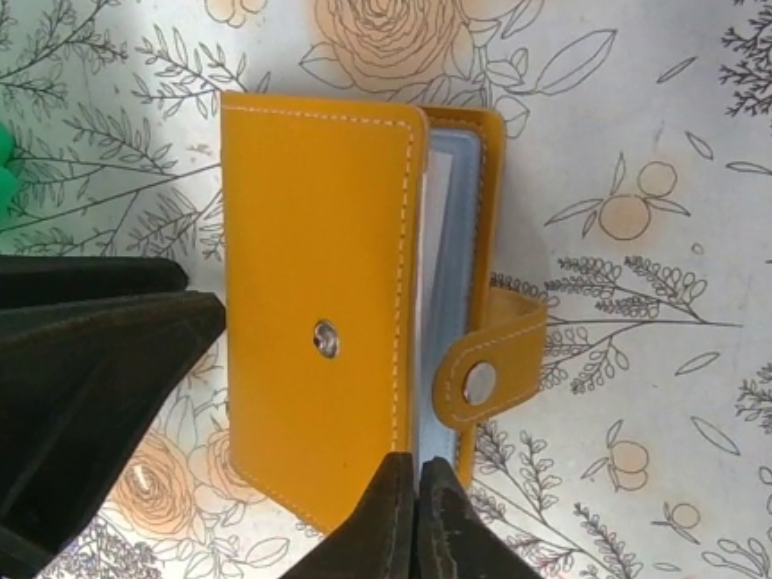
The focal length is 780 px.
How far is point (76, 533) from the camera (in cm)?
19.5
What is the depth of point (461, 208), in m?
0.161
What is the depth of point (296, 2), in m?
0.195
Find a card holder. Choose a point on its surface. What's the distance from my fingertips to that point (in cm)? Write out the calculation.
Where the fingertips would meet: at (418, 471), depth ≈ 14.9 cm
Card holder: at (323, 160), depth ≈ 16.8 cm
Forward = object depth − fingertip depth = 16.8 − 14.9 = 1.9 cm
Right of the fingertips ≈ -2.1 cm
Down from the fingertips ≈ -6.5 cm
Distance = √(forward² + right² + down²) = √(1.9² + (-2.1)² + (-6.5)²) = 7.1 cm
